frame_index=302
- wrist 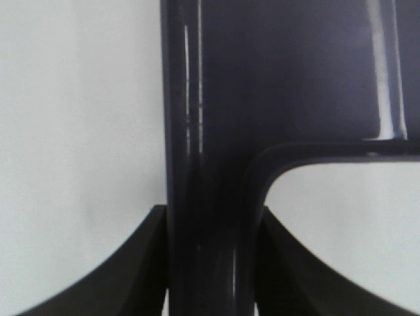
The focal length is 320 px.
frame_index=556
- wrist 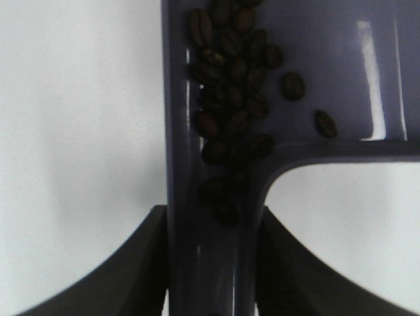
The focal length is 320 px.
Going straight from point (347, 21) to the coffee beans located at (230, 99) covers 5.3 cm.
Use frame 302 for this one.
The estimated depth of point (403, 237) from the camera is 20.6 cm.
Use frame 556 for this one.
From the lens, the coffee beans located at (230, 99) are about 11.3 cm away.
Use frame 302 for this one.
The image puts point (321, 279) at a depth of 7.2 cm.
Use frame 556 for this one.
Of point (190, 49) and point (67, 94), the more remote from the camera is point (67, 94).
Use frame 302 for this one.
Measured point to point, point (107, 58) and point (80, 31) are 2.2 cm apart.
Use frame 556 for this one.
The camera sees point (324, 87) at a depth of 12.2 cm.
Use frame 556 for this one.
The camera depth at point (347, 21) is 12.0 cm.
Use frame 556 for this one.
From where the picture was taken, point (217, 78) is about 11.2 cm away.
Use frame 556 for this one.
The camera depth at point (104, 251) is 17.0 cm.
